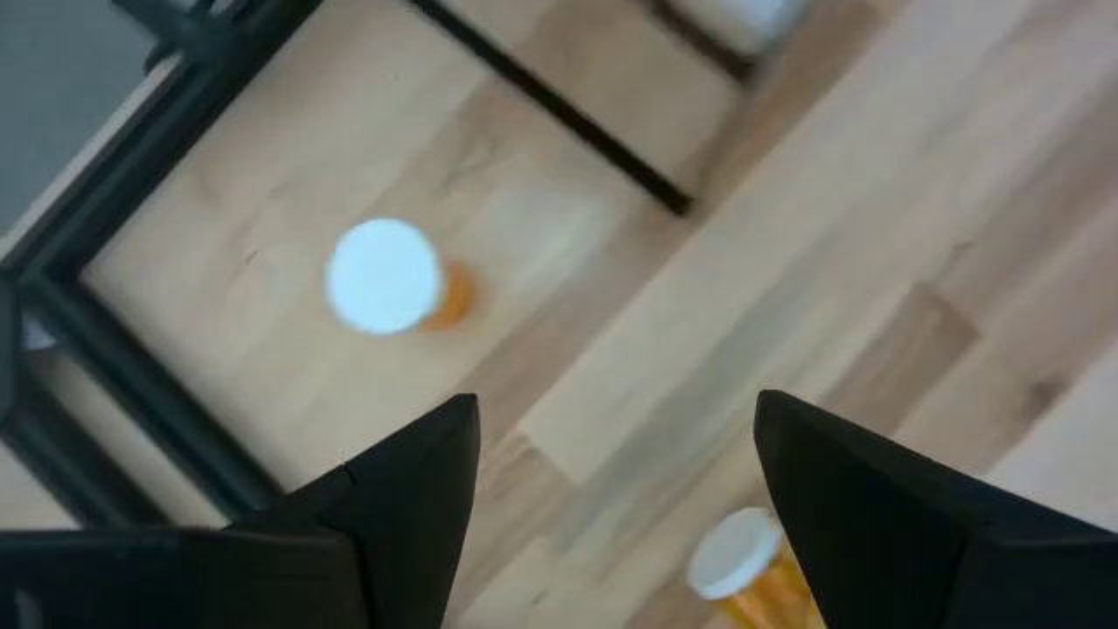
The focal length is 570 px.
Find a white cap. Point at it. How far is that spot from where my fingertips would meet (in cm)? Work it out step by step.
Where the fingertips would meet: pixel (617, 419), depth ≈ 11.0 cm
White cap: pixel (386, 269), depth ≈ 22.5 cm
Forward = object depth - fingertip depth = 22.5 - 11.0 = 11.5 cm
Right of the fingertips ≈ -8.1 cm
Down from the fingertips ≈ -3.9 cm
Total distance = √(forward² + right² + down²) = √(11.5² + (-8.1)² + (-3.9)²) = 14.6 cm
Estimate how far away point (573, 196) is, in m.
0.285
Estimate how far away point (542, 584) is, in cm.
27.8
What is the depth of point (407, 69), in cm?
29.4
